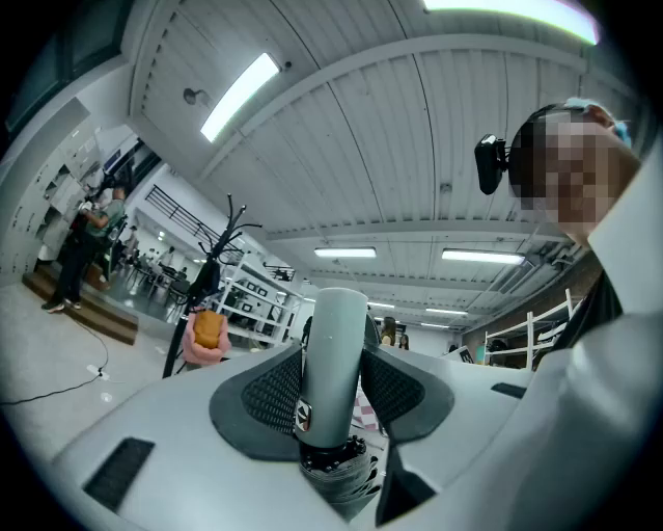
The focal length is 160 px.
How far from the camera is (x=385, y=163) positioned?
1442 mm

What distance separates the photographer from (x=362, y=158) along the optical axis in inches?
57.72

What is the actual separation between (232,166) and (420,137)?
2.500 m

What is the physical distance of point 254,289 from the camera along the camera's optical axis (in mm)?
2967

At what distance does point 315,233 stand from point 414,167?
1.886 meters

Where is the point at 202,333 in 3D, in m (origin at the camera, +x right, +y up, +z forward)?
(-1.726, -0.906, 1.661)

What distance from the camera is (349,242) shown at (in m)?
2.976

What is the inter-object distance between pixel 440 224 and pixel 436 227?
0.068 meters

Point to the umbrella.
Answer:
(340, 475)

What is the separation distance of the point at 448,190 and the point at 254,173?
101.26 inches

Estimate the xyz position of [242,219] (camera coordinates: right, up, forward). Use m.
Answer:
(-1.944, 0.999, 3.084)

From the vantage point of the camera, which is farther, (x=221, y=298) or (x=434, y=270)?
(x=434, y=270)

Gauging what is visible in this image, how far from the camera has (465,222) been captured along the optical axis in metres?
1.649

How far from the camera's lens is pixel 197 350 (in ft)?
4.648

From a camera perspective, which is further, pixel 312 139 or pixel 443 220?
pixel 443 220

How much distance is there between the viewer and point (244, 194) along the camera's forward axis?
98.36 inches

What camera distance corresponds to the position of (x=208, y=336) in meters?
1.701

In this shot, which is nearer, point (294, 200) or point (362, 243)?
point (294, 200)
